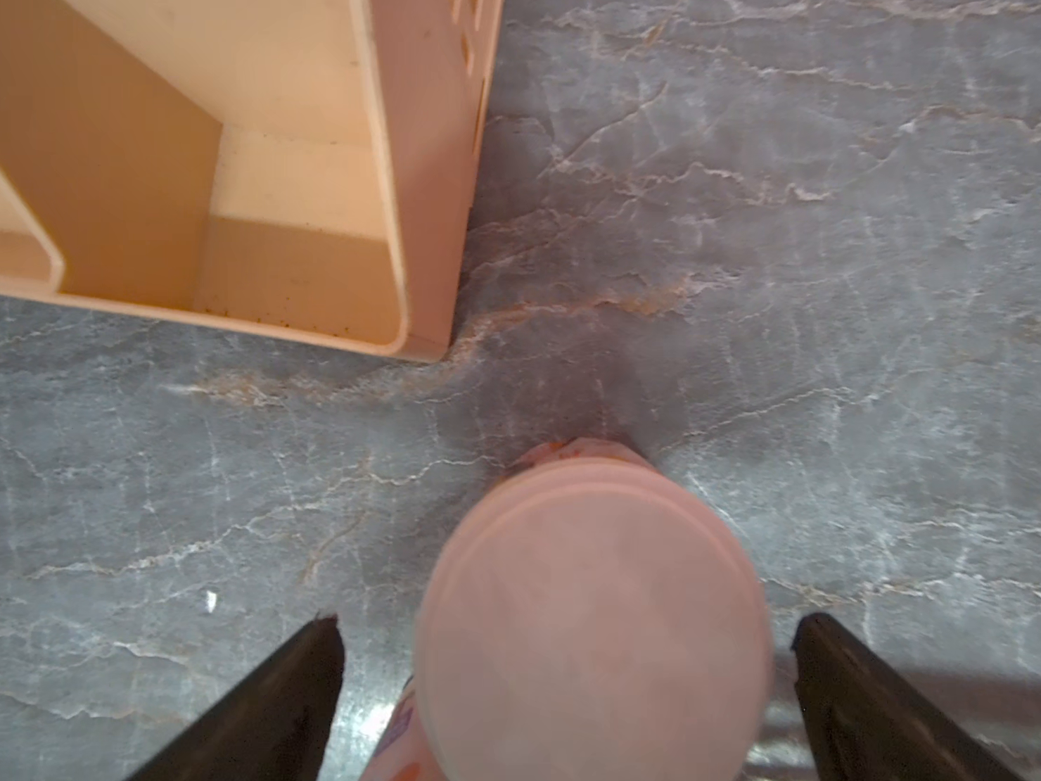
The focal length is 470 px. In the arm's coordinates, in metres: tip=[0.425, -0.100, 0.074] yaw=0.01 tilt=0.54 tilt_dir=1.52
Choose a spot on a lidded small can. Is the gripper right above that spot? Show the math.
Lidded small can: at (593, 610)
Going straight down, the gripper lands at: (568, 639)
Error right in the picture ~ 0.004 m
Error up in the picture ~ 0.010 m
Picture right, in the arm's axes = (cos(yaw), sin(yaw)) = (cos(0.01), sin(0.01)) = (1.000, 0.010)
Picture up, in the arm's axes = (-sin(yaw), cos(yaw)) = (-0.010, 1.000)
Move = error right * picture right + error up * picture up = 0.004 * (1.000, 0.010) + 0.010 * (-0.010, 1.000) = (0.004, 0.010) m
Goal = tip + move = (0.425, -0.100) + (0.004, 0.010) = (0.429, -0.090) m
Distance to move = sqrt(0.004**2 + 0.010**2) = 0.011 m
Lined up (within 0.02 m)? 0.011 < 0.02, so yes
